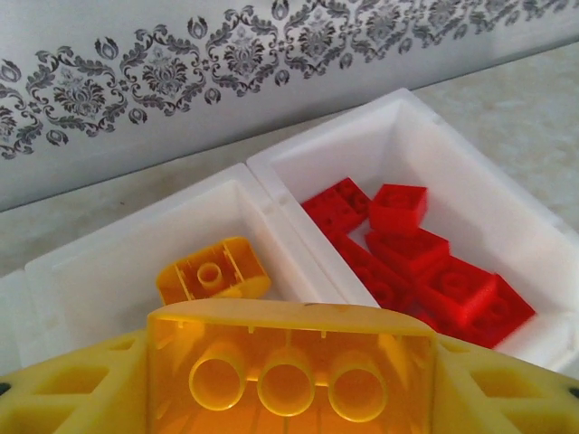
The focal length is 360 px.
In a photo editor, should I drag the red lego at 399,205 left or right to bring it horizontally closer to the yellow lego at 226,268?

left

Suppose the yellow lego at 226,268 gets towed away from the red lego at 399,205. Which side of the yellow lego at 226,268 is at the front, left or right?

left

